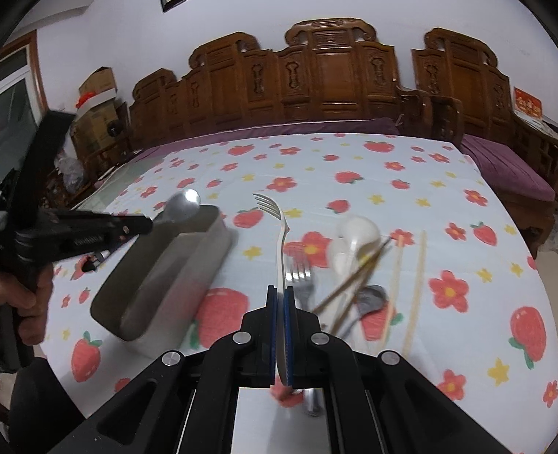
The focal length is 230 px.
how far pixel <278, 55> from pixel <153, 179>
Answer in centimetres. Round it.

Estimated: 104 cm.

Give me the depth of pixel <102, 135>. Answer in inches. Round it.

That's 55 in.

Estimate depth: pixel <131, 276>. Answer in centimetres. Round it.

Maybe 26 cm.

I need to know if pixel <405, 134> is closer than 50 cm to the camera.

no

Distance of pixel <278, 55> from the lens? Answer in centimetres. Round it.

That's 105 cm.

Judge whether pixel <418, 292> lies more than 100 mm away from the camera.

yes

